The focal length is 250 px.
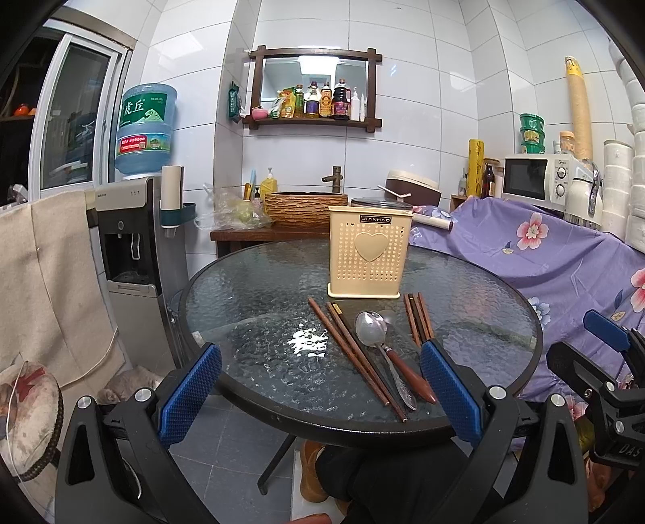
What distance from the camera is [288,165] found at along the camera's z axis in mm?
1317

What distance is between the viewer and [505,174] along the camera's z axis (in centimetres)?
94.2

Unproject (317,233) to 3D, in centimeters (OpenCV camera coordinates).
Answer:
(-1.8, -14.7, 97.4)

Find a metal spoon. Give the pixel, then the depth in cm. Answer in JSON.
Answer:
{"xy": [373, 331], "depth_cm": 31.2}

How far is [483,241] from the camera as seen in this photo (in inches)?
34.51

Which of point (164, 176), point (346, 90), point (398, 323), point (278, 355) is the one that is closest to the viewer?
point (278, 355)

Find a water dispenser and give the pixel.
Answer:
(133, 242)

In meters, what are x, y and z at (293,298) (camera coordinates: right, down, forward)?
(-0.051, 0.049, 0.444)

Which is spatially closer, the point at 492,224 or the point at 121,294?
the point at 121,294

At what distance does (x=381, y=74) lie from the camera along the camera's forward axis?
1.115 metres

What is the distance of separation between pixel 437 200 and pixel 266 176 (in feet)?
3.150

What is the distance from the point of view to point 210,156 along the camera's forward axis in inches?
36.05

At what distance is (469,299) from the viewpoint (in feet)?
1.460

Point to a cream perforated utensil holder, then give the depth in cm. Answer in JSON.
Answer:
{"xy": [369, 252], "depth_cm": 41.3}

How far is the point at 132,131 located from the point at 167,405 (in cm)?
105.8

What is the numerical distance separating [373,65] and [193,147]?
111.7cm

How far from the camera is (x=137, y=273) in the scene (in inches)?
32.17

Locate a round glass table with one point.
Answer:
(258,315)

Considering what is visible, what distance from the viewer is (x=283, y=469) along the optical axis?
67.1 cm

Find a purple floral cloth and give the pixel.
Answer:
(544, 258)

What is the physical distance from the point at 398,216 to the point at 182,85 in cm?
117.1

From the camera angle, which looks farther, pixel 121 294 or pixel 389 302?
pixel 121 294
